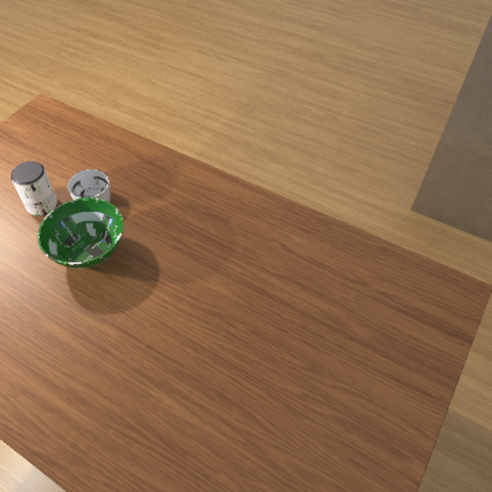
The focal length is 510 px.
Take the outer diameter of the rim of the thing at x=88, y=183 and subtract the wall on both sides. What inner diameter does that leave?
9cm

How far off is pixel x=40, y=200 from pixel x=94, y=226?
14cm

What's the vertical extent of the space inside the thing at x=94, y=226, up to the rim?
7cm

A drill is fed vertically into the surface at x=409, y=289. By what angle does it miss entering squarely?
0 deg

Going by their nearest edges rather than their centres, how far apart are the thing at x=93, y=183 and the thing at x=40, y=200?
4cm

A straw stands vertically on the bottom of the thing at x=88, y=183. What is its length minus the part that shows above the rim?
5cm

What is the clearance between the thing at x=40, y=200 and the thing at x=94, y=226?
7cm

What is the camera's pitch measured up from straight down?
37 deg

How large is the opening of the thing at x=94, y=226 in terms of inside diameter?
17cm

